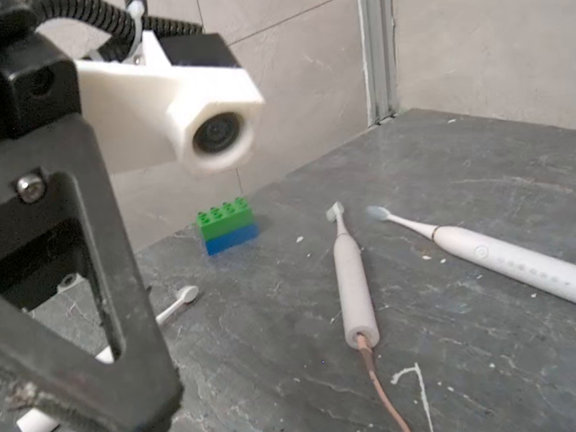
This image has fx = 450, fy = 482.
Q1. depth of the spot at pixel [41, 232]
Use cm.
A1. 11 centimetres

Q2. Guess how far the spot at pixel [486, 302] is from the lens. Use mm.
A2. 402 millimetres

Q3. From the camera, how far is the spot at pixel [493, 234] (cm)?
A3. 48 centimetres

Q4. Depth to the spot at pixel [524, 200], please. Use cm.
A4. 51 centimetres

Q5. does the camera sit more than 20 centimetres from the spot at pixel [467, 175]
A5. yes

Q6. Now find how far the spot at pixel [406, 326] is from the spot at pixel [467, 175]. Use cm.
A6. 24 centimetres

